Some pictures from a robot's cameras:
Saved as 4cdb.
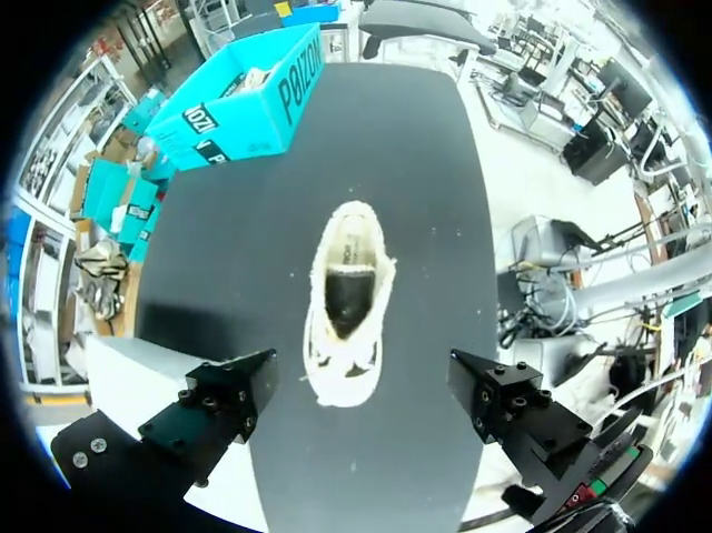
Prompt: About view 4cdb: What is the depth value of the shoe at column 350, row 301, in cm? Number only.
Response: 25.0

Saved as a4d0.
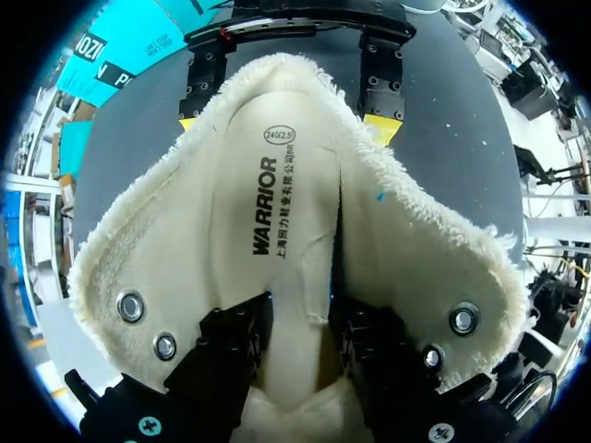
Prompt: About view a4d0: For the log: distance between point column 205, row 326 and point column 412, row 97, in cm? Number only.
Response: 19.5

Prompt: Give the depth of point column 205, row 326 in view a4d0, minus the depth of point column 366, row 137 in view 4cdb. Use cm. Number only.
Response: -32.9

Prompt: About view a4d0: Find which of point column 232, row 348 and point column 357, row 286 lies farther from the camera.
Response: point column 357, row 286

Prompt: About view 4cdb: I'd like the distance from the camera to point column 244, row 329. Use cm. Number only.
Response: 31.0

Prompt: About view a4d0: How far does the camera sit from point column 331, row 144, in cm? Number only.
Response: 10.3

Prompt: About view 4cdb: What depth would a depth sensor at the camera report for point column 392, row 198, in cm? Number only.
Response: 36.3

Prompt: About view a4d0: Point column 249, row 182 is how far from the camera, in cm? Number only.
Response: 10.2

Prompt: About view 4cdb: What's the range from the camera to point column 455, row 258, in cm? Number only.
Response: 34.2

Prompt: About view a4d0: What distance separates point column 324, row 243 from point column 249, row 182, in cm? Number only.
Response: 5.2

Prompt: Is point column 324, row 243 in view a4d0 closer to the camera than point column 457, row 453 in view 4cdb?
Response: Yes.

